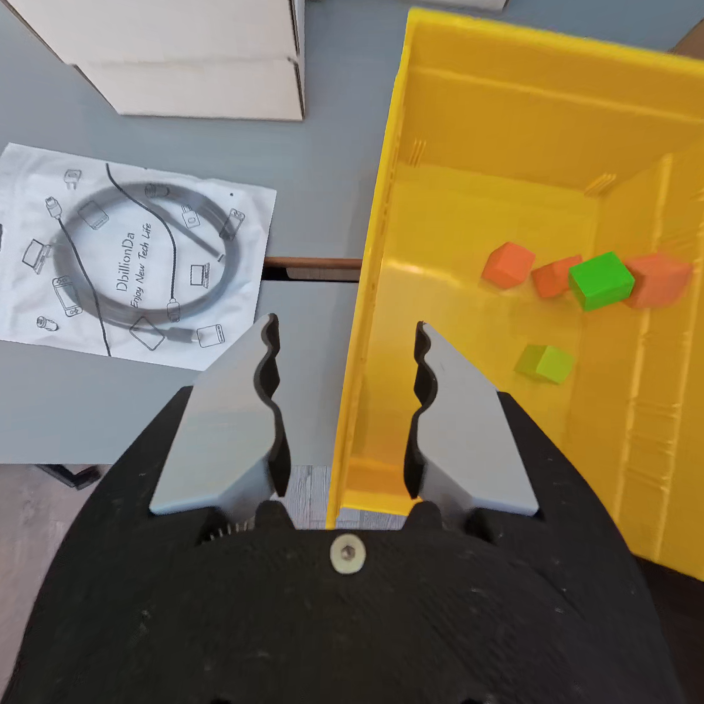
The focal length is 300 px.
How far off is the spot at x=15, y=139 from whoever took this picture (mm)?
248 mm
Report the point-to-point distance between the spot at x=518, y=55 and the spot at x=664, y=393. [mm]
226 mm
Find the depth of the spot at x=664, y=393. [mm]
194 mm
Range to the spot at x=315, y=312 (mm)?
257 mm
Estimate the camera's range to the spot at x=642, y=432. [mm]
203 mm
am i right that the spot at x=505, y=509 is further from camera than the spot at x=631, y=441
Write 1 for yes and 0 for no.
0
